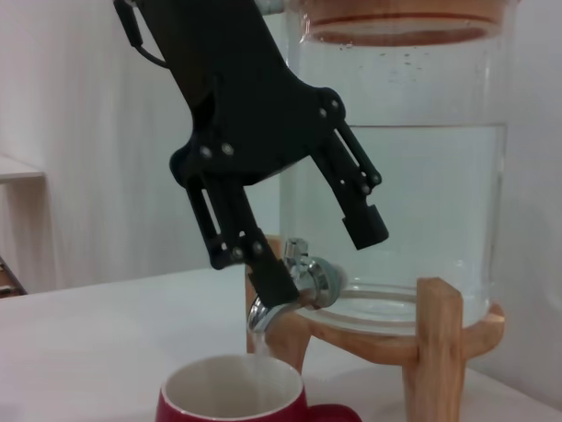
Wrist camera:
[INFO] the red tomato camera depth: Not in the image.
[INFO] sensor-to-spot at pixel (341, 316) distance: 38 cm.
[INFO] faucet pixel: (317, 283)
